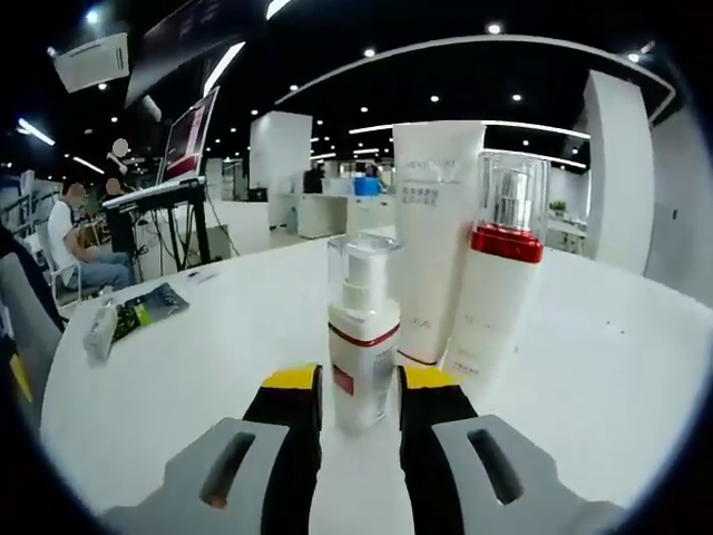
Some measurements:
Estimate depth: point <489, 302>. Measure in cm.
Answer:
about 9.9 centimeters
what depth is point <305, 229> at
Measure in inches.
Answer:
about 148.5 inches
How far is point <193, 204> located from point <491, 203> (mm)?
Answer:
about 753 millimeters
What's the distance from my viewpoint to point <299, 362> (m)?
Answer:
about 0.190 meters
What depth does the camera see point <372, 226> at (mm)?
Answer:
about 2888 millimeters
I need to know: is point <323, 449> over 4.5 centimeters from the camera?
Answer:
yes
